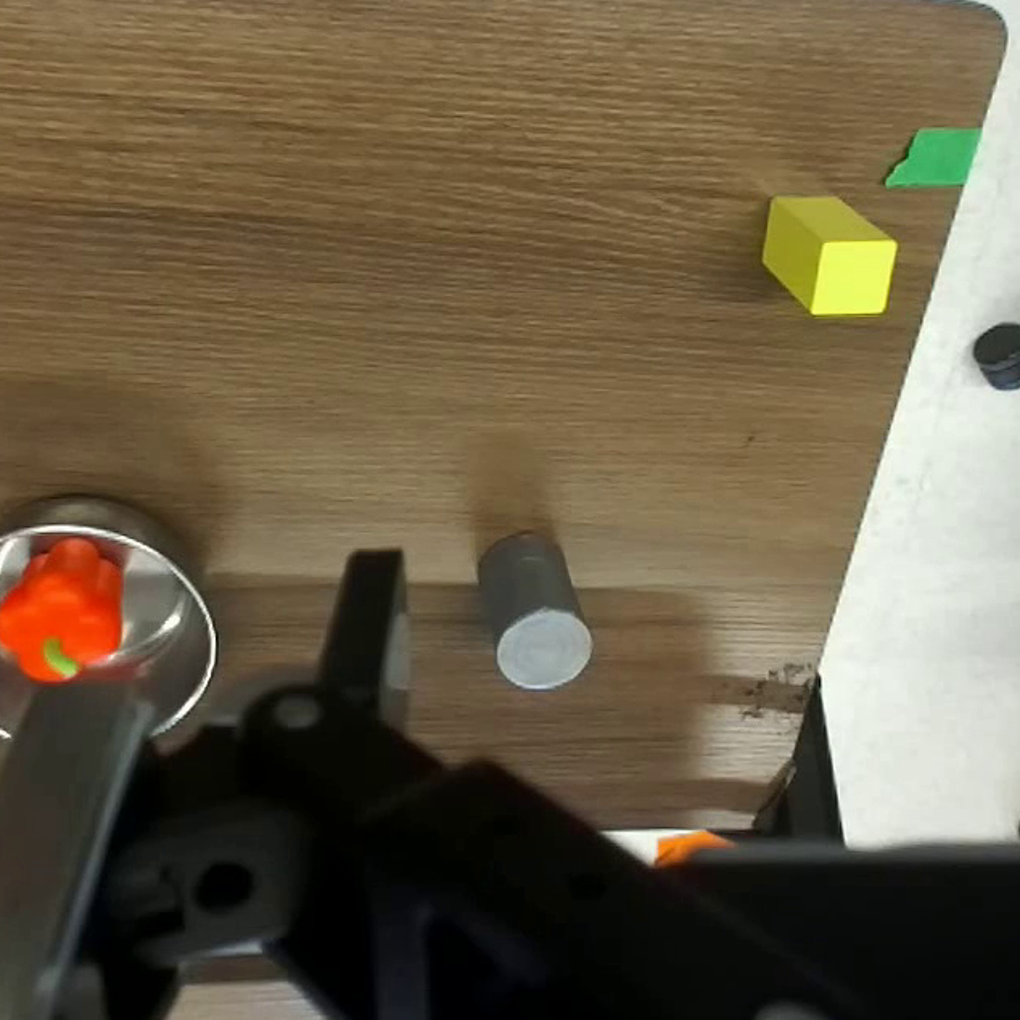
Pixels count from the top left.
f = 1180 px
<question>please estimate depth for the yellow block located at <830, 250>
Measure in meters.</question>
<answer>Close to 0.460 m.</answer>
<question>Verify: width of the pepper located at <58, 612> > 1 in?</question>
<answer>yes</answer>
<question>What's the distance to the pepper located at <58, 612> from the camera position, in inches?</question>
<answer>It's about 19.1 in away.</answer>
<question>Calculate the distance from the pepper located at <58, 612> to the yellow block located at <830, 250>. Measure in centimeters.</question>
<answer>I get 34.4 cm.</answer>
